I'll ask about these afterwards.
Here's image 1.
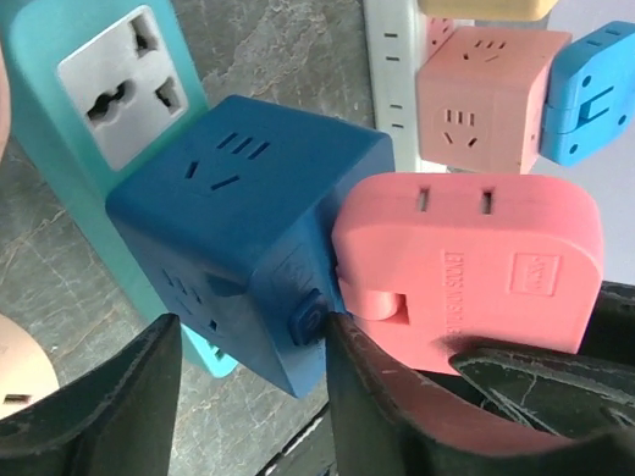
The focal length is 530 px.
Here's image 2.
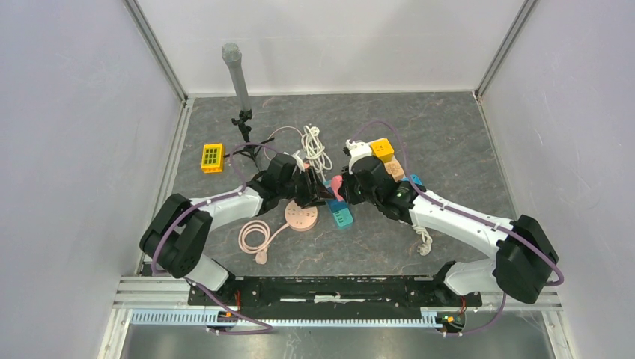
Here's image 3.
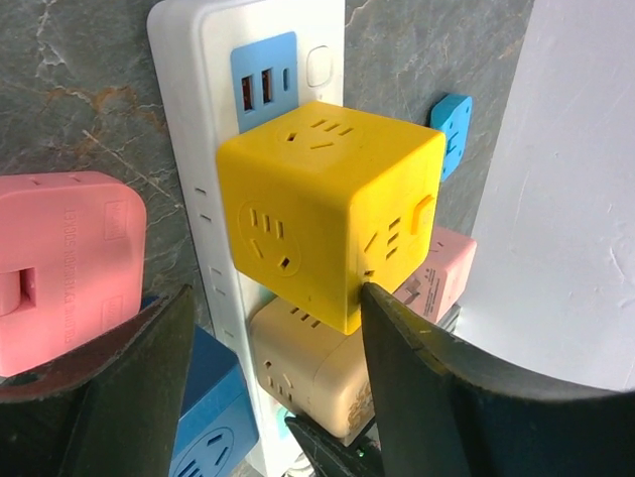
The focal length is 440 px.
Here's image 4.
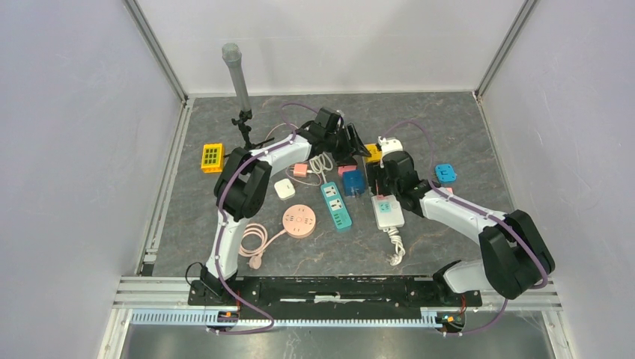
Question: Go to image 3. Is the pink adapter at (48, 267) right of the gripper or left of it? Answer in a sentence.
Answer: With respect to the fingers, the pink adapter at (48, 267) is located on the left.

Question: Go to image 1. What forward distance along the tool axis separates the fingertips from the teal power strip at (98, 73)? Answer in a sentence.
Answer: Along the gripper's pointing direction, the teal power strip at (98, 73) lies ahead of the fingertips by 4 cm.

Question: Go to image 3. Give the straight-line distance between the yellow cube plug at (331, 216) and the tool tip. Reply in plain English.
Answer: Straight-line range from the fingertips to the yellow cube plug at (331, 216): 4 cm.

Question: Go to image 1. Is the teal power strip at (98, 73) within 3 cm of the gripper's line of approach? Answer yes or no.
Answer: no

